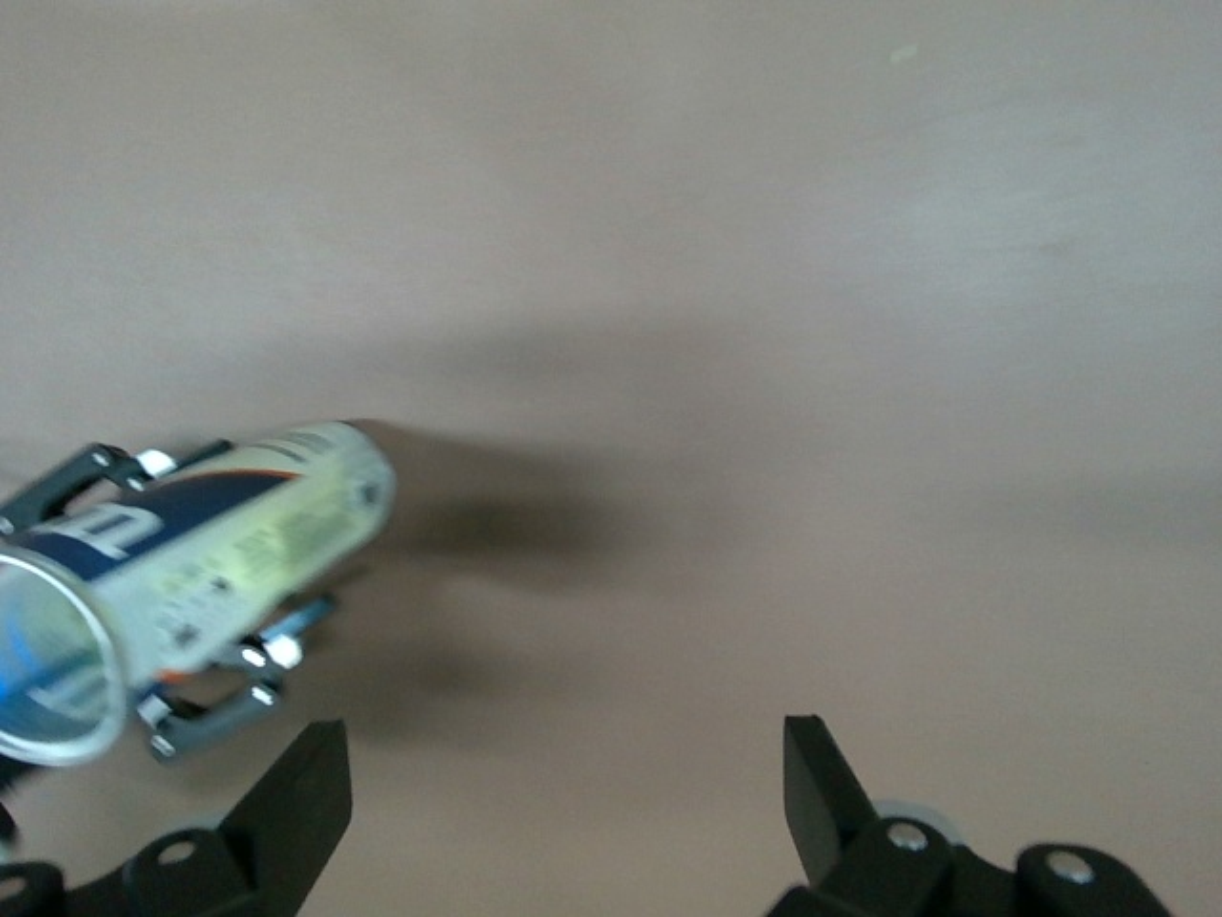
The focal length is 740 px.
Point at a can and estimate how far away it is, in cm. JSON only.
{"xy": [128, 591], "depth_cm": 24.1}
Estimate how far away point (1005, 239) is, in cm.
34.2
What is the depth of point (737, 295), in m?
0.369
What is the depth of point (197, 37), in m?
0.390
